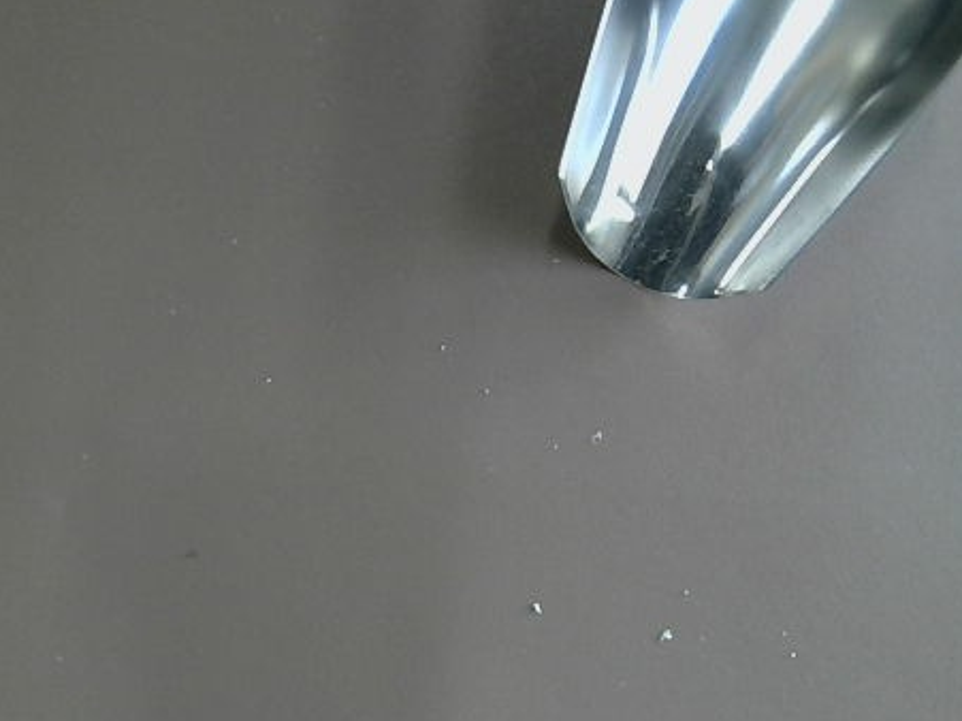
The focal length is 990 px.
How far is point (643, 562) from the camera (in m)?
0.30
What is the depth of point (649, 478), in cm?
29.9
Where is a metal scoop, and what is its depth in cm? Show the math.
Location: (781, 26)
Opposite edges: (604, 19), (912, 112)
Size in pixels = sqrt((912 - 604)^2 + (112 - 19)^2) = 322 px
Actual size ≈ 8.8 cm
Depth = focal length * actual size / size in pixels = 990 * 8.8 / 322 = 27.1 cm
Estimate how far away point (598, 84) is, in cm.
27.6
